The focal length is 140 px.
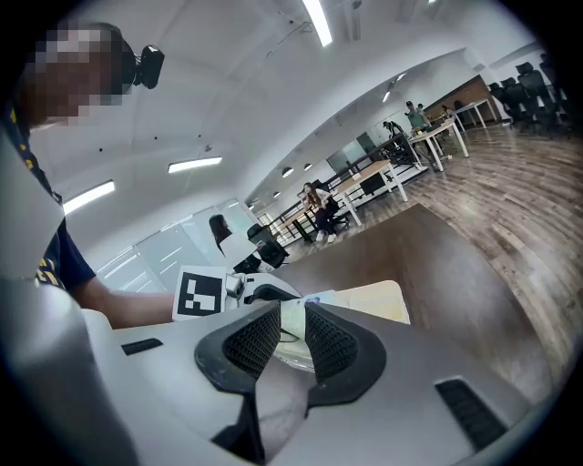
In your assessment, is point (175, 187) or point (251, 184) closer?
point (175, 187)

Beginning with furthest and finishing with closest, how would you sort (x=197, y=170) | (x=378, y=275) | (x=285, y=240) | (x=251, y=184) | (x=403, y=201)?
(x=285, y=240) → (x=251, y=184) → (x=197, y=170) → (x=403, y=201) → (x=378, y=275)

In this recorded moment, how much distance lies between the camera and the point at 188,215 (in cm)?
277.3

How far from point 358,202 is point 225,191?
3.775m

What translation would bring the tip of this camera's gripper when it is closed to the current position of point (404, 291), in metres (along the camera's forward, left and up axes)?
(0.125, -0.240, -0.069)

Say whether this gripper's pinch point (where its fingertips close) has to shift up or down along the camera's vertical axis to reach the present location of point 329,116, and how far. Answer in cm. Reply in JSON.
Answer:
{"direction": "up", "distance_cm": 254.2}

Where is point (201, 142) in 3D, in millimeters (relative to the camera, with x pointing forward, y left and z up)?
(2491, 2107, 2114)

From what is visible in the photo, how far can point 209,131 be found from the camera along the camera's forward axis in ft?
7.842

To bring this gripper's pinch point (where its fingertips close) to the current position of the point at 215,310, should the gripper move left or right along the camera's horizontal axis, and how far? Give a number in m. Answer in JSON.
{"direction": "left", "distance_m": 0.092}

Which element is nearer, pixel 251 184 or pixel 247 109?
pixel 247 109

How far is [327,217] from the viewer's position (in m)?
2.675

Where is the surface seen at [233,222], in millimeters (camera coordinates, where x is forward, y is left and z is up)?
(3647, 1653, 317)

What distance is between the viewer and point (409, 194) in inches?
76.69

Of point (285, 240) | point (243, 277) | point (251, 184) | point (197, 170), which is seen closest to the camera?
point (243, 277)

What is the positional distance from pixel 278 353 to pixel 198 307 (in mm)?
163

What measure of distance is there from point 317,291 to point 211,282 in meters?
0.373

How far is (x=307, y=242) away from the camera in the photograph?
3.453 metres

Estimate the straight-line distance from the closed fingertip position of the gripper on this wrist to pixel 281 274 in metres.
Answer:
0.717

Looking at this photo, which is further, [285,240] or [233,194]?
[285,240]

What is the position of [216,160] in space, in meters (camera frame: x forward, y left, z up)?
(2.425, 1.577, 1.509)

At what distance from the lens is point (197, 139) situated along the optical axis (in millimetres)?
2342

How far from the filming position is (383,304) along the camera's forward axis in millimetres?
155

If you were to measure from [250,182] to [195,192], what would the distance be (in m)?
1.558

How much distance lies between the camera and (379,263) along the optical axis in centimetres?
36.0

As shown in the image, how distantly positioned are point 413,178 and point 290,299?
11.522 feet

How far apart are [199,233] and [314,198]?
8.824 ft

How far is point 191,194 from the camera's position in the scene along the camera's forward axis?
300.6 cm
